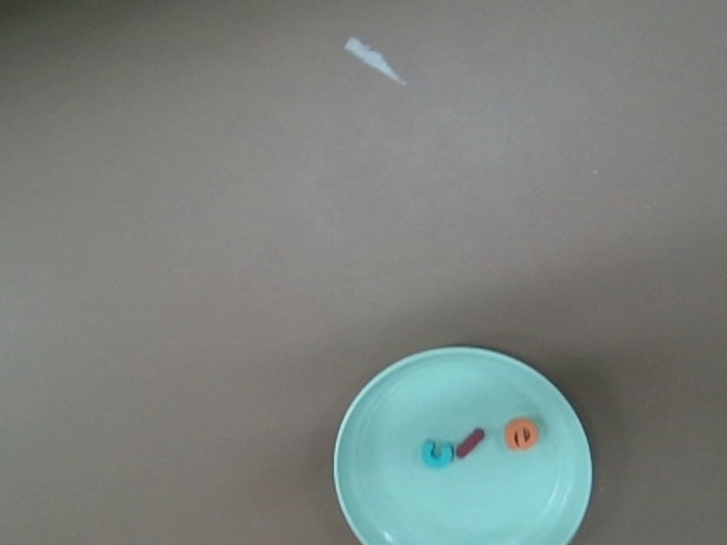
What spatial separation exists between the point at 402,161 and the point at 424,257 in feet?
0.246

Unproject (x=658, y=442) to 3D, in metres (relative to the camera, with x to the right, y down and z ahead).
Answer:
(0.230, 0.132, 0.492)

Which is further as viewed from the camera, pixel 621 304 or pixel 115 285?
pixel 115 285

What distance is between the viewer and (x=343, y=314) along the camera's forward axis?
1.706 feet

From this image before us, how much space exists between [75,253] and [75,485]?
7.95 inches

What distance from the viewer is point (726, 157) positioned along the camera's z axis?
470mm

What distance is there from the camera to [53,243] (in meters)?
0.549

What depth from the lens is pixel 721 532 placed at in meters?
0.490

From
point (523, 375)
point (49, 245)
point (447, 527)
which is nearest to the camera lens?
point (523, 375)

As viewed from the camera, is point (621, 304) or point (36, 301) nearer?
point (621, 304)

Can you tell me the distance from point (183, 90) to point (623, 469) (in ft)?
1.495

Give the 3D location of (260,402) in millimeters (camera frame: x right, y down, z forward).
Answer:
(-84, 107, 535)

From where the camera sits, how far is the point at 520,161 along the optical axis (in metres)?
0.491

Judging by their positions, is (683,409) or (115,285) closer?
(683,409)

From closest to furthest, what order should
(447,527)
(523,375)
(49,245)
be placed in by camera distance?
(523,375) < (447,527) < (49,245)

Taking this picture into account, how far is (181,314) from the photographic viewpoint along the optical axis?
53.9 cm

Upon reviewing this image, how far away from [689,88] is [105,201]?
0.455 metres

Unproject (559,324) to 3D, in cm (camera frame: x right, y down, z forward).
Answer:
(15.1, 4.0, 49.6)

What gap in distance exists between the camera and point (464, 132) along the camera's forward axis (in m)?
0.496

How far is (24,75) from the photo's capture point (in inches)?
21.30

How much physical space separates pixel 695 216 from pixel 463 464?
0.258 metres

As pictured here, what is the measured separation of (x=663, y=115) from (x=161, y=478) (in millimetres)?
494

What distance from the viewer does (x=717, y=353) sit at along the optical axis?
481 mm
